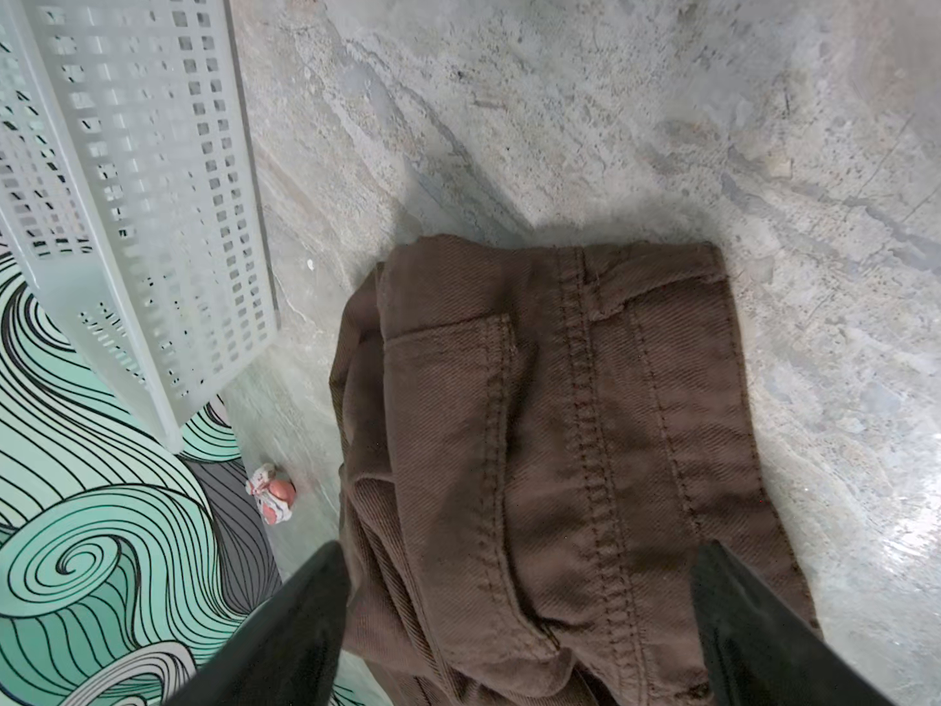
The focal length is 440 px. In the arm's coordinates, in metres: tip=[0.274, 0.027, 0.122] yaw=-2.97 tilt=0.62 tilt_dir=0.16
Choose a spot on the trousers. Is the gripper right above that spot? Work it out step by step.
Trousers: at (551, 405)
Where the gripper would land: (653, 370)
Gap right in the picture ~ -0.027 m
Gap up in the picture ~ -0.011 m
Picture right, in the arm's axes = (cos(yaw), sin(yaw)) = (cos(-2.97), sin(-2.97)) = (-0.985, -0.171)
Picture up, in the arm's axes = (-sin(yaw), cos(yaw)) = (0.171, -0.985)
Move = gap right * picture right + gap up * picture up = -0.027 * (-0.985, -0.171) + (-0.011) * (0.171, -0.985) = (0.025, 0.015) m
Target = tip + move = (0.274, 0.027) + (0.025, 0.015) = (0.299, 0.042) m
Distance to move = sqrt(0.025**2 + 0.015**2) = 0.029 m
Lined up (within 0.02 m)? 0.029 >= 0.02, so no
